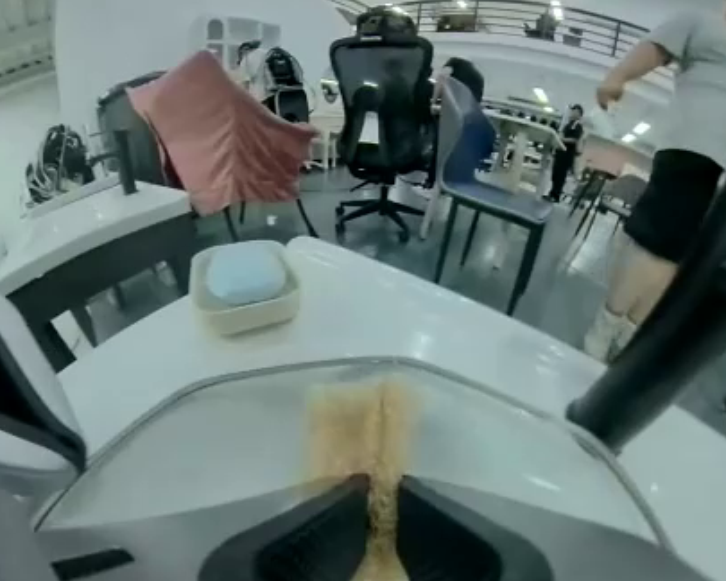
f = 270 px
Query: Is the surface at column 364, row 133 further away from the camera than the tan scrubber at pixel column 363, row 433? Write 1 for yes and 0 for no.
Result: 1
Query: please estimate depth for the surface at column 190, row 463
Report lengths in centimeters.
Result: 10.7 cm from the camera.
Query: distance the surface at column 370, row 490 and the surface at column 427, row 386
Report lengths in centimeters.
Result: I get 7.1 cm.
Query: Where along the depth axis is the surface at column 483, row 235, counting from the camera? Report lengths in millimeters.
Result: Looks like 1760 mm.
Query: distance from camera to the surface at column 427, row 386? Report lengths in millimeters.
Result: I'd say 143 mm.
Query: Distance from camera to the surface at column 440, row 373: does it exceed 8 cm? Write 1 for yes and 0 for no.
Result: 1
